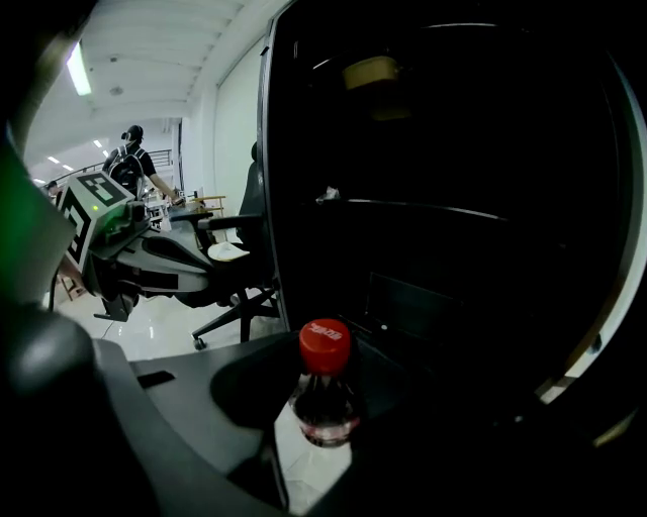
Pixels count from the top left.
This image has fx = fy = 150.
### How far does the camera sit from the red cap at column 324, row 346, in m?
0.080 m

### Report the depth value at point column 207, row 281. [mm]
147 mm

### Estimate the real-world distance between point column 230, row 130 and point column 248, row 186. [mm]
1220 mm

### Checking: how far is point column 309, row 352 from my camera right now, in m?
0.079 m

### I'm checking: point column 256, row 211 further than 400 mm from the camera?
yes

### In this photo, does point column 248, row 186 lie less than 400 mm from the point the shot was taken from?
no

